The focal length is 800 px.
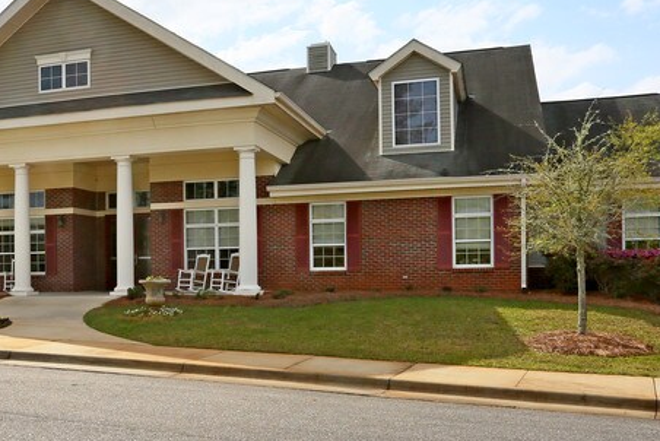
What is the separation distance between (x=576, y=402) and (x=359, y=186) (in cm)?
1141

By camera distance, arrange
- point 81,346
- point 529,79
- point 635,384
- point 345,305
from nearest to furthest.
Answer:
point 635,384 → point 81,346 → point 345,305 → point 529,79

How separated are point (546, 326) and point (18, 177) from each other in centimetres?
1373

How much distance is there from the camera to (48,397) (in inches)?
352

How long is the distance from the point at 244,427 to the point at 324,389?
3102 millimetres

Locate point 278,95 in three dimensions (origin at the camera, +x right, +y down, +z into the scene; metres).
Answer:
(-1.32, -3.03, 19.44)

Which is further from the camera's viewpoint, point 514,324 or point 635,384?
point 514,324

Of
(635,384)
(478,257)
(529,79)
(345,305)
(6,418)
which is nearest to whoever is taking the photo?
(6,418)

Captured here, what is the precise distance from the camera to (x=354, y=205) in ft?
71.2

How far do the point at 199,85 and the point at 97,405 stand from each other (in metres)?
12.9

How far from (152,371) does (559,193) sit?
808cm

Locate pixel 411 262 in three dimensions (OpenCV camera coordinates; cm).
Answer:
(196, 108, 2140)

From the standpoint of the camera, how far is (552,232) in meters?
15.7

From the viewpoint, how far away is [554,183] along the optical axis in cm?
1558

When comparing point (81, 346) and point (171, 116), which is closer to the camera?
point (81, 346)

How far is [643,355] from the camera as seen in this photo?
13.7 m

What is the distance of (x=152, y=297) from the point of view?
17807 millimetres

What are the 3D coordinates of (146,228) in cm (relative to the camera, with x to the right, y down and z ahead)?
(-570, 25, 2413)

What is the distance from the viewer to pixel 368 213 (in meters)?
21.7

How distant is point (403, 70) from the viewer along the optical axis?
2252 cm

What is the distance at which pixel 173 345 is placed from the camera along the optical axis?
46.6ft

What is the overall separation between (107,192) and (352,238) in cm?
855

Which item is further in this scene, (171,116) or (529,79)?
(529,79)
